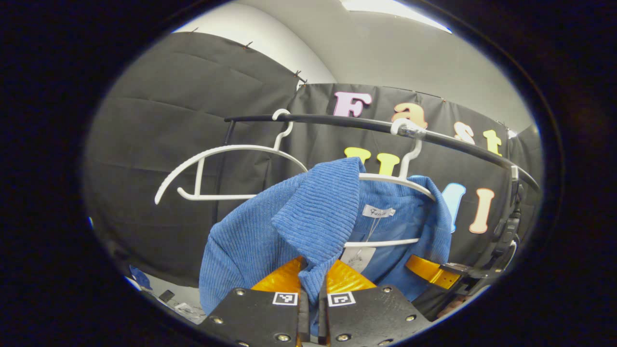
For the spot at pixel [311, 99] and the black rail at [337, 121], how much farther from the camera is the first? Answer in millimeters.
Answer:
Around 873 mm, I think.
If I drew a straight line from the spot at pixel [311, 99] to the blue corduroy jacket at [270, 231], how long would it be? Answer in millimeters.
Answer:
It's about 1239 mm.
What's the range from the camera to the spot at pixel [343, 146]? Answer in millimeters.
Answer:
990 mm, roughly.
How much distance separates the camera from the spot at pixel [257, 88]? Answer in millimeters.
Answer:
It's about 923 mm away.
